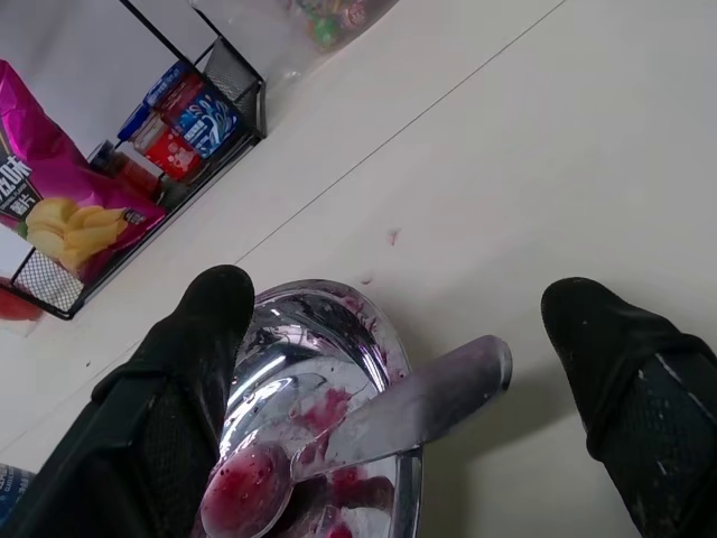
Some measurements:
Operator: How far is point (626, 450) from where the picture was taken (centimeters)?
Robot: Roughly 6.9 cm
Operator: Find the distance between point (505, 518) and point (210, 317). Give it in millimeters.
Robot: Roughly 70 mm
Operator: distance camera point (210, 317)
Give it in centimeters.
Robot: Roughly 8.1 cm
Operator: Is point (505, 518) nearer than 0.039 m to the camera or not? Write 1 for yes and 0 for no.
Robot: 0
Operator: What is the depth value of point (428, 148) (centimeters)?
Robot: Roughly 20.1 cm
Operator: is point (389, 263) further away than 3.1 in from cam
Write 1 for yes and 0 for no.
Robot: 1
